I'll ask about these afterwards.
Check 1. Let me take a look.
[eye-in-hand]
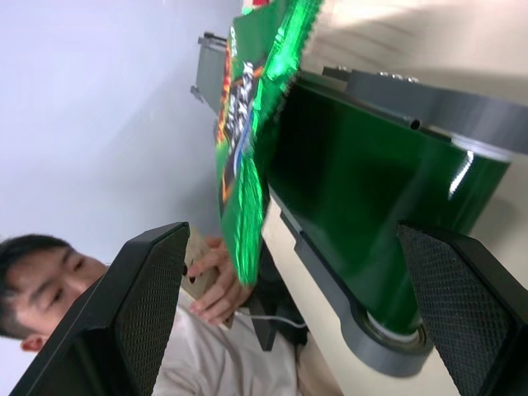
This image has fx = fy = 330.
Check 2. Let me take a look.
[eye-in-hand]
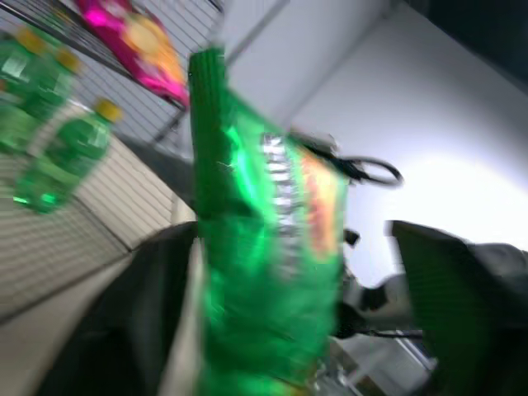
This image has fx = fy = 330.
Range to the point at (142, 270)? 7.0 centimeters
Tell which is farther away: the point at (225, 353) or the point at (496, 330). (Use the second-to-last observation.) the point at (225, 353)
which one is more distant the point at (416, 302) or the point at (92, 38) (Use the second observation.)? the point at (92, 38)
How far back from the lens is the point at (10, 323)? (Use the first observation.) 50.4 centimeters
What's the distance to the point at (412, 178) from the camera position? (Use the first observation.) 10.9 centimeters
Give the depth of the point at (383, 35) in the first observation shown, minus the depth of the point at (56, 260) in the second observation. -8.2 centimeters
